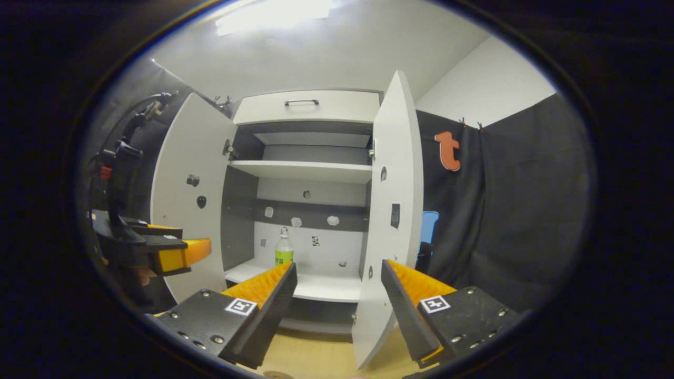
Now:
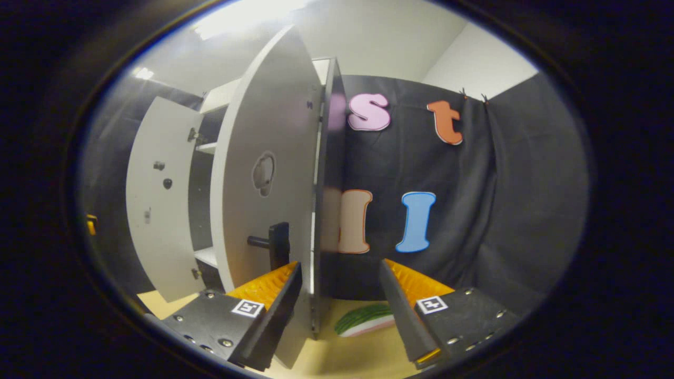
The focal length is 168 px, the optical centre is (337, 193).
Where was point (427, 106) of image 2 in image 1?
[435, 137]
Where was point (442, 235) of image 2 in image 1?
[443, 245]
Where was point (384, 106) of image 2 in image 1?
hidden
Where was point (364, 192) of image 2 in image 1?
hidden
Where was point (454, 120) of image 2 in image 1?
[454, 149]
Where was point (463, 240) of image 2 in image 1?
[459, 249]
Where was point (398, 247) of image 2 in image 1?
hidden
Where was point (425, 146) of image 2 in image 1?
[432, 172]
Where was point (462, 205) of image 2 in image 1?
[459, 220]
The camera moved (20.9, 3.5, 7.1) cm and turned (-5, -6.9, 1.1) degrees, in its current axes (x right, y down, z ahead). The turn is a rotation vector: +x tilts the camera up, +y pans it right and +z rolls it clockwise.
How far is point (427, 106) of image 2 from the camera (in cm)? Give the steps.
Match in image 1: (435, 137)
Lens distortion: too large to triangulate
Estimated depth ≈ 64.1 cm
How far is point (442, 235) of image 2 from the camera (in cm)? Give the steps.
Match in image 1: (443, 245)
Lens distortion: too large to triangulate
Estimated depth ≈ 65.4 cm
